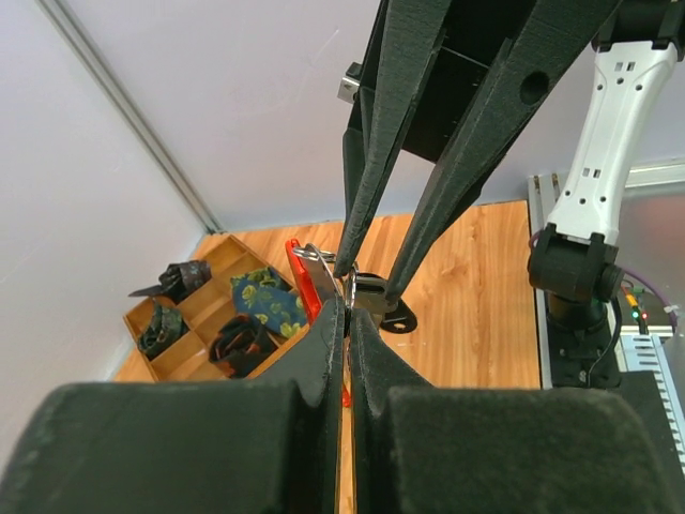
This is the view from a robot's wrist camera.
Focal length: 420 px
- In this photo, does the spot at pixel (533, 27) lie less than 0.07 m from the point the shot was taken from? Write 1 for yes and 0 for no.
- 0
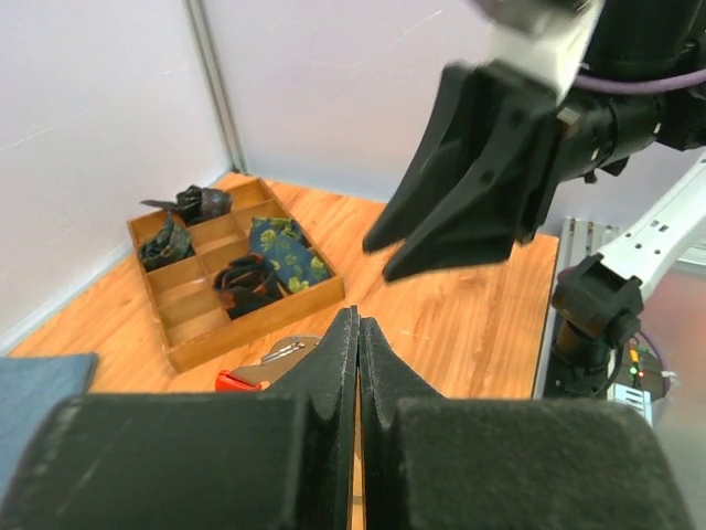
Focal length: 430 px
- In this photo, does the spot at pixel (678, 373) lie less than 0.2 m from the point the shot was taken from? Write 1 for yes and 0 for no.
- 0
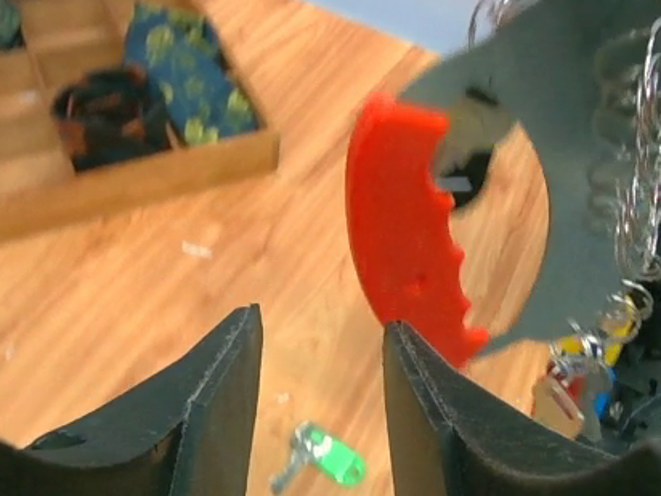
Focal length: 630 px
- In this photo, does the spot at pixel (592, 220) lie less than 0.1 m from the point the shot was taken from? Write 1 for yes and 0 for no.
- 0
